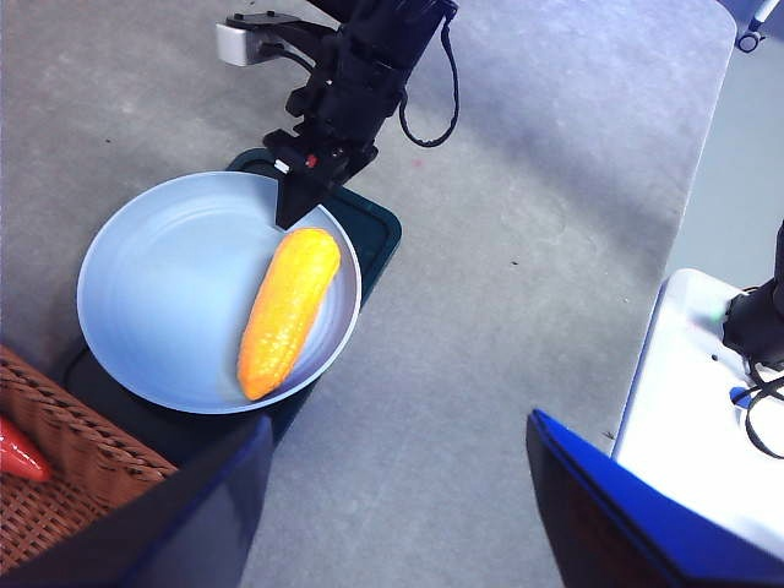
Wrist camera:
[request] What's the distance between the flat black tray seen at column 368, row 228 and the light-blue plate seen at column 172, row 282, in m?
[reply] about 0.167 m
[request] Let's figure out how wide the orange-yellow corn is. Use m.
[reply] about 0.048 m
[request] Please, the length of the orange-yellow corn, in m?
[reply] about 0.144 m
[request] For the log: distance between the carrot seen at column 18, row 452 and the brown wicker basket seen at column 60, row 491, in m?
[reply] about 0.036 m
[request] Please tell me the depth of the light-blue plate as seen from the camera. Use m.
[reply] about 0.441 m
